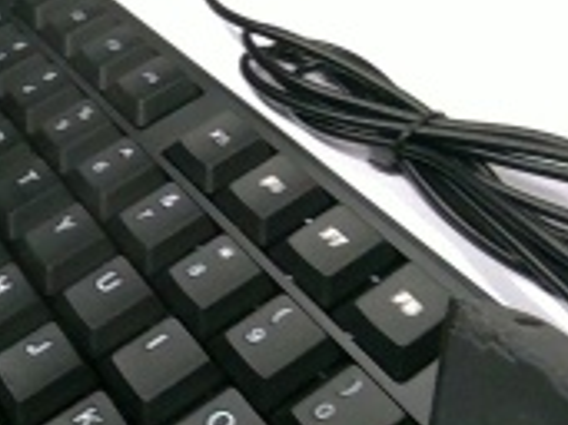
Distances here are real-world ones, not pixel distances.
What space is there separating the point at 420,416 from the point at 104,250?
70 millimetres

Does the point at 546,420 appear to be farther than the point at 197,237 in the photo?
No

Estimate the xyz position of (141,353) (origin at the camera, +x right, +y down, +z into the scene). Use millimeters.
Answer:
(-26, 26, 130)

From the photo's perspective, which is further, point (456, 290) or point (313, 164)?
point (313, 164)

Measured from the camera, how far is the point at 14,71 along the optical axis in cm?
18.8

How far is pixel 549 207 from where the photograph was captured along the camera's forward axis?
0.17 metres

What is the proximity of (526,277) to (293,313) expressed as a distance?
0.185 feet

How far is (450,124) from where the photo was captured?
18.0cm

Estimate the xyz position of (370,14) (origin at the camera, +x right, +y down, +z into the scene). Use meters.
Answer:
(0.023, -0.057, 0.228)

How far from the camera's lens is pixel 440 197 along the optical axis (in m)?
0.17

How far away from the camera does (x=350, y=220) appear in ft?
0.48

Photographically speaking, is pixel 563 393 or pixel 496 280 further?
pixel 496 280

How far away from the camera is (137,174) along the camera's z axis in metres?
0.16

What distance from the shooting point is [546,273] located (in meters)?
0.16

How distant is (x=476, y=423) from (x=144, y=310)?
69 millimetres

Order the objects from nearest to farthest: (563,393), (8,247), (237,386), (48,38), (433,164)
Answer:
(563,393), (237,386), (8,247), (433,164), (48,38)

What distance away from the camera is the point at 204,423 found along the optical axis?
0.395 ft

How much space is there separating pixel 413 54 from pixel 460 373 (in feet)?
0.45

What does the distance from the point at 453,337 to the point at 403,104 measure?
10.3cm

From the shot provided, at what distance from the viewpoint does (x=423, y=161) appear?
0.581 feet

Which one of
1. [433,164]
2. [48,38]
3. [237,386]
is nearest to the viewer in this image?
[237,386]

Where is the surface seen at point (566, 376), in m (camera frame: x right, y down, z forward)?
(0.027, 0.017, 0.077)

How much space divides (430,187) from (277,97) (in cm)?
4.6
